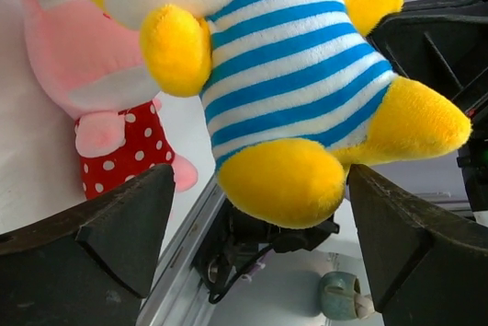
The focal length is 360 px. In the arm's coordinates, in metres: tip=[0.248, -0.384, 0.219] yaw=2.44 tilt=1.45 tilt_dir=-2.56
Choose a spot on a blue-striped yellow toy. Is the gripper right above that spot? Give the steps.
Blue-striped yellow toy: at (256, 37)
Spot straight below the gripper: (260, 169)
Error right in the picture ≈ -0.038 m
Error up in the picture ≈ 0.036 m
Picture right, in the arm's axes = (cos(yaw), sin(yaw)) = (cos(2.44), sin(2.44)) = (-0.764, 0.645)
Picture up, in the arm's axes = (-sin(yaw), cos(yaw)) = (-0.645, -0.764)
Move = error right × picture right + error up × picture up = -0.038 × (-0.764, 0.645) + 0.036 × (-0.645, -0.764) = (0.006, -0.052) m
New position = tip + move = (0.248, -0.384) + (0.006, -0.052) = (0.254, -0.436) m
Length of the move = √(0.006² + (-0.052)²) = 0.052 m
Lined up (within 0.02 m)? 0.052 ≥ 0.02, so no
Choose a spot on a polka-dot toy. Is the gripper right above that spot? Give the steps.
Polka-dot toy: at (146, 147)
Spot straight below the gripper: (260, 169)
Error right in the picture ≈ 0.079 m, ignoring height (the point only appears left of the landing spot because of the viewpoint)
Error up in the picture ≈ 0.054 m
Picture right, in the arm's axes = (cos(yaw), sin(yaw)) = (cos(2.44), sin(2.44)) = (-0.764, 0.645)
Picture up, in the arm's axes = (-sin(yaw), cos(yaw)) = (-0.645, -0.764)
Move = error right × picture right + error up × picture up = 0.079 × (-0.764, 0.645) + 0.054 × (-0.645, -0.764) = (-0.095, 0.010) m
New position = tip + move = (0.248, -0.384) + (-0.095, 0.010) = (0.153, -0.374) m
Length of the move = √((-0.095)² + 0.010²) = 0.096 m
Lined up (within 0.02 m)? 0.096 ≥ 0.02, so no
